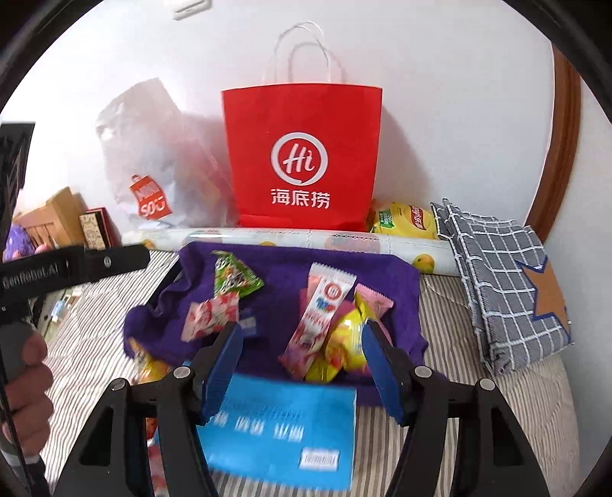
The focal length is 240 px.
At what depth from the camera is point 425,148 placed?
363 mm

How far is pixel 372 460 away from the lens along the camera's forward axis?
15.6 centimetres

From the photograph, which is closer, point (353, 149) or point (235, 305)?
point (235, 305)

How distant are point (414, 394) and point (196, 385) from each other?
0.076 metres

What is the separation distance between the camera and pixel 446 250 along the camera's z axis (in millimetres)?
334

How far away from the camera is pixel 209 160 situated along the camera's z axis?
1.255 ft

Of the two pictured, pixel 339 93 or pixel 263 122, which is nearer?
pixel 339 93

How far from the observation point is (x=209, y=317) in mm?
252

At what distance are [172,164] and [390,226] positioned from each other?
38.3 cm

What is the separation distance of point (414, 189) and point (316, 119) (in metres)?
0.259

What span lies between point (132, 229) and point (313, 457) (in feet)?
1.683

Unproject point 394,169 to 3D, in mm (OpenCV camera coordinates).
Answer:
(180, -186, 406)

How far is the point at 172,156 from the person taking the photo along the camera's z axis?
1.012 feet

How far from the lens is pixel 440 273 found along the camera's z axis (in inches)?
13.41

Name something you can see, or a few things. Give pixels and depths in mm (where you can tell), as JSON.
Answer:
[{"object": "long pink-white packet", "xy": [319, 310], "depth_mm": 198}, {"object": "blue pack", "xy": [282, 431], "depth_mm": 137}, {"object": "pink strawberry packet", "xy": [208, 312], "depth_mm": 256}, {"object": "purple cloth", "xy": [282, 263], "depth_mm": 354}, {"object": "green packet", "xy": [235, 277], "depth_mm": 301}, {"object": "folded grey checked cloth", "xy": [505, 275]}]

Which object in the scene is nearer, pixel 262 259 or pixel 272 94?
pixel 272 94

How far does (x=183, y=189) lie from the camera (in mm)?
349

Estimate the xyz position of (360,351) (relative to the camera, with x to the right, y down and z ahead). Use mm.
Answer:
(51, 75, 193)
